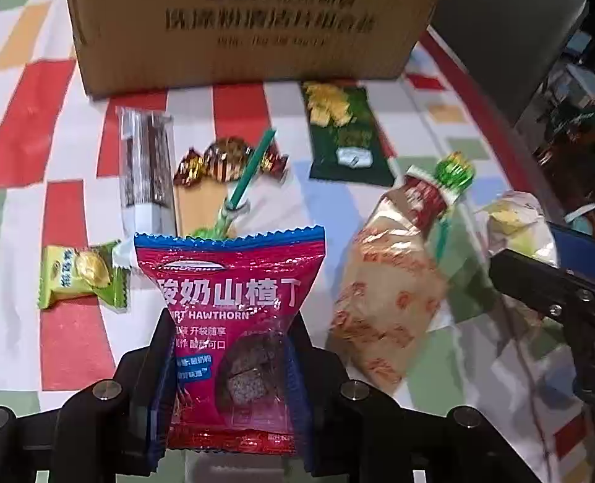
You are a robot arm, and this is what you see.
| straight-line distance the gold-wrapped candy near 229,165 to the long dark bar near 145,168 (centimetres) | 4 |
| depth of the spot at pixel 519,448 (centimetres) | 17 |
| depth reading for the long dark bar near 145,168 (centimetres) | 17 |
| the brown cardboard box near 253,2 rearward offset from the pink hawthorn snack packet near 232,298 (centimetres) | 8 |
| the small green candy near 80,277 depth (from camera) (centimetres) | 14 |
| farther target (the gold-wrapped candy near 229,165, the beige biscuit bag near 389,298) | gold-wrapped candy |
